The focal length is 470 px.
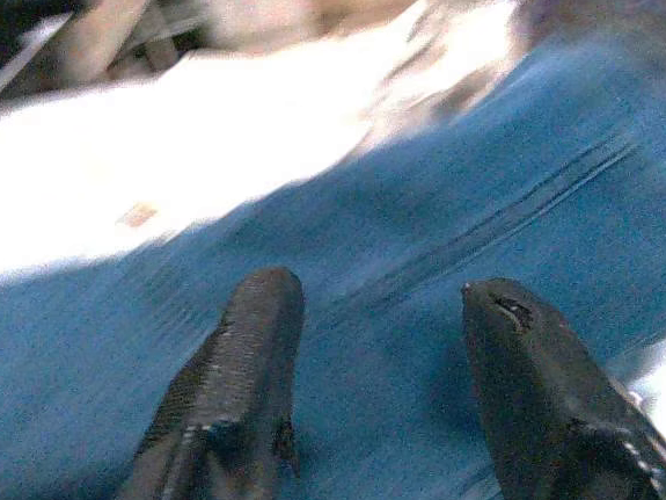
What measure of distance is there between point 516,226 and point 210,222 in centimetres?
10.4

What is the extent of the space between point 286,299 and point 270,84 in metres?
0.340

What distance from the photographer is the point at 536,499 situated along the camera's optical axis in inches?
2.59

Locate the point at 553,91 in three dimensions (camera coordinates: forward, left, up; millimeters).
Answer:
(170, -80, 58)

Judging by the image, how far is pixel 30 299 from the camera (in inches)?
6.11

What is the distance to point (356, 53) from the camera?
1.282 ft

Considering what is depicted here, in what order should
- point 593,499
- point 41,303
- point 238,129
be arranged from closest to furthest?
point 593,499 → point 41,303 → point 238,129

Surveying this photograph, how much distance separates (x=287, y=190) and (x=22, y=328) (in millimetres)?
97

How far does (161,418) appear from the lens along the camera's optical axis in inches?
2.43

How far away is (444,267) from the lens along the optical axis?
0.156 meters

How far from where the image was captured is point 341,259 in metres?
0.155

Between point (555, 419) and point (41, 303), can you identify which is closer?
point (555, 419)

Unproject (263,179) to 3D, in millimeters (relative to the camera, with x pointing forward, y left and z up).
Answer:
(385, 57, 57)

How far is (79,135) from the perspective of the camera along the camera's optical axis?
1.831 feet

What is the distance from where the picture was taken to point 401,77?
407mm

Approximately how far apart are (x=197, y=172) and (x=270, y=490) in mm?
349

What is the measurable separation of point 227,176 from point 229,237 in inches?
9.40

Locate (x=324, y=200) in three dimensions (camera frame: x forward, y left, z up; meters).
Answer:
(0.159, 0.003, 0.016)

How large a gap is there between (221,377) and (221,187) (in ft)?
1.098

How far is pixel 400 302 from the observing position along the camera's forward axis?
15.3cm

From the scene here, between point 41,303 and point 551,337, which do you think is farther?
point 41,303

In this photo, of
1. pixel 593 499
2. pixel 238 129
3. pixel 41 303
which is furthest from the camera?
pixel 238 129
